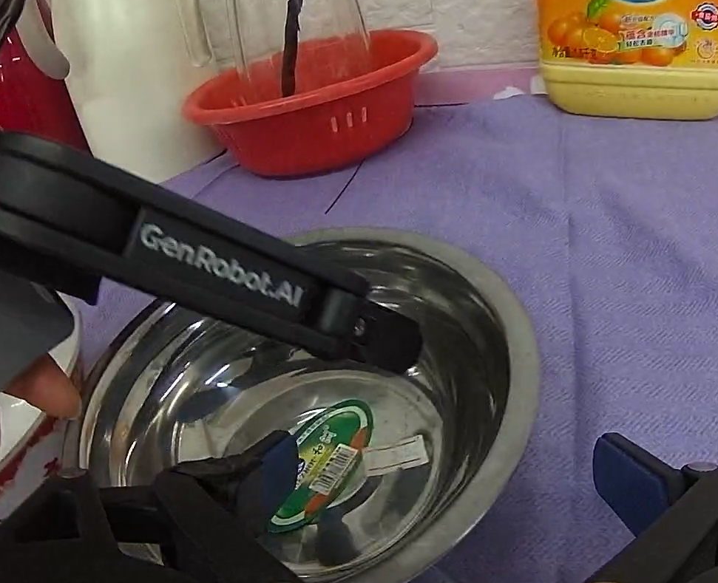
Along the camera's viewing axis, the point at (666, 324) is 19 cm out.
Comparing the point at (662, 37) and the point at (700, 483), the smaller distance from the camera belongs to the point at (700, 483).
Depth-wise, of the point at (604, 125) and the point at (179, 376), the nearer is the point at (179, 376).
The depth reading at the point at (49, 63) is 34 cm.
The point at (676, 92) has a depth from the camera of 31 cm.
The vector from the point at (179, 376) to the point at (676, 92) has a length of 34 cm.
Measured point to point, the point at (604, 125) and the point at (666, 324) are 20 cm apart.
